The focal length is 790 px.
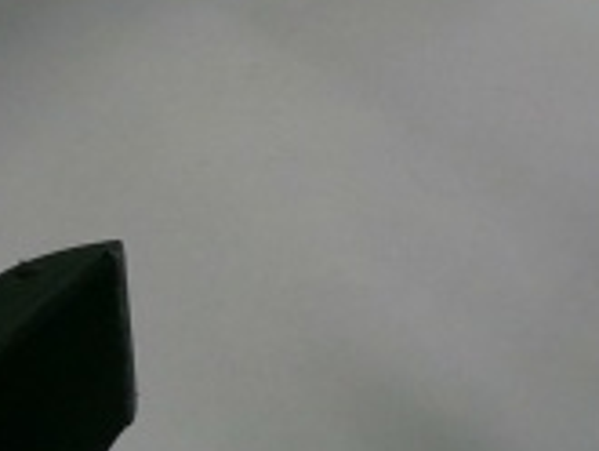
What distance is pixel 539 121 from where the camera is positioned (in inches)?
8.11

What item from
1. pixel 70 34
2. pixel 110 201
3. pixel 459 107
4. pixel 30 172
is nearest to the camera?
pixel 459 107

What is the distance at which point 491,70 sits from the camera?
224 mm

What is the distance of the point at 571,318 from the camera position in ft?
0.554

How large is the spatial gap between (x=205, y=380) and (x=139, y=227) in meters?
0.061

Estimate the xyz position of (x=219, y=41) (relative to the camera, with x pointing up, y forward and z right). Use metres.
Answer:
(0.065, 0.284, -0.027)

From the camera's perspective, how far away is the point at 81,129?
0.284 meters

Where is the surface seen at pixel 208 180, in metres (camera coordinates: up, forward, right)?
(0.014, 0.243, -0.026)

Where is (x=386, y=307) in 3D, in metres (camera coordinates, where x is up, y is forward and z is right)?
(-0.020, 0.191, 0.021)

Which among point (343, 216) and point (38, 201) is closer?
point (343, 216)

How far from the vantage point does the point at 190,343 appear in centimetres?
20.9

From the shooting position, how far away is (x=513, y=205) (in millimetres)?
193

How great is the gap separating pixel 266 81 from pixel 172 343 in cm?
9.4

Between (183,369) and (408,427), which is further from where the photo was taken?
(183,369)

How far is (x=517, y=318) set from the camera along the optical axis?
0.175 meters

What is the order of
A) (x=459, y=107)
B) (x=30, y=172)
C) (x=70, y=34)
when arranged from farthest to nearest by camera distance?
(x=70, y=34)
(x=30, y=172)
(x=459, y=107)

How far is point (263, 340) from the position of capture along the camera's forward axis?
0.200 m

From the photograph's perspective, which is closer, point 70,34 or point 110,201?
point 110,201

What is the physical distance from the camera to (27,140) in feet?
0.957

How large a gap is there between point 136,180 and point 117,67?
0.205 ft

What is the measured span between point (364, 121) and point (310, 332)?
0.069m

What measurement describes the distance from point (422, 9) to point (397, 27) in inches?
0.43

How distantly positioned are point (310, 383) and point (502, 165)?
7.4 cm
